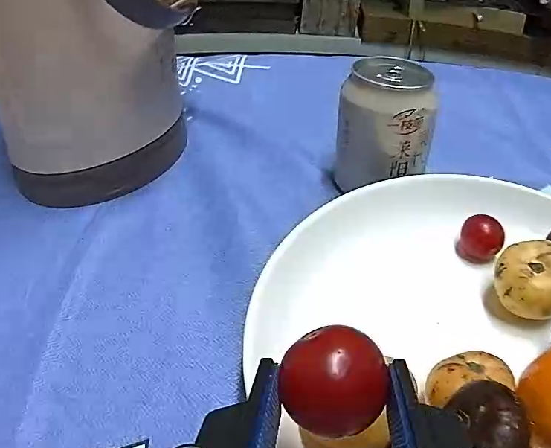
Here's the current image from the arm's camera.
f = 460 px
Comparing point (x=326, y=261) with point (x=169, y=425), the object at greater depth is point (x=326, y=261).
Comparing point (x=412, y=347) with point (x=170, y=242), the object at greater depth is point (x=170, y=242).
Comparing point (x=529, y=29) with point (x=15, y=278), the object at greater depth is point (x=529, y=29).
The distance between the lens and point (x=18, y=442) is 0.181 metres.
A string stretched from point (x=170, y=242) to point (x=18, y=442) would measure 0.153 metres.
